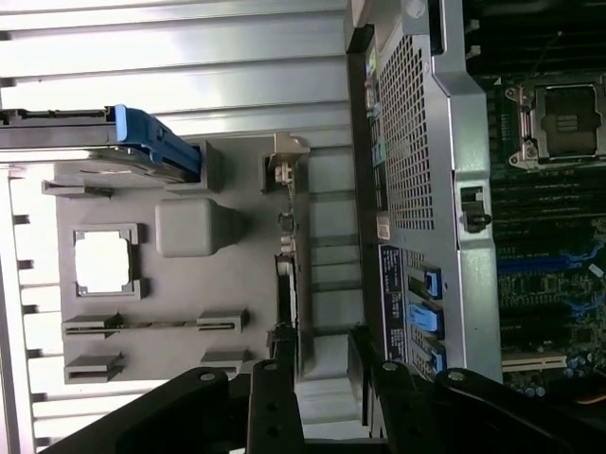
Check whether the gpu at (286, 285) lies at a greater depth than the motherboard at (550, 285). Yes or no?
No.
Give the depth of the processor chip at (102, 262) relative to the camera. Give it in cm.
Looks like 30.4 cm.
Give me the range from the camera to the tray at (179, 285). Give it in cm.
About 32.1 cm from the camera.
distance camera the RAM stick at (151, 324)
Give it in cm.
Around 31.3 cm.
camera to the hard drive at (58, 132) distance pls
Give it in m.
Roughly 0.169 m from the viewpoint.
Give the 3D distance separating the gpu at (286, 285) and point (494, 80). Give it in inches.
Close to 9.5 in.
